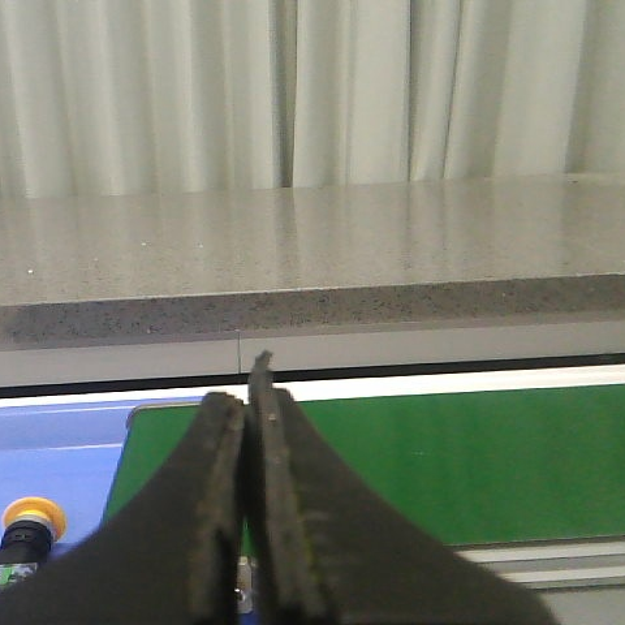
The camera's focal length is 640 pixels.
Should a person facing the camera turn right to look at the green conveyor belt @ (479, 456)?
no
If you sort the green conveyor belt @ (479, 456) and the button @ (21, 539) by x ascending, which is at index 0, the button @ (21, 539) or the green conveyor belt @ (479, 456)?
the button
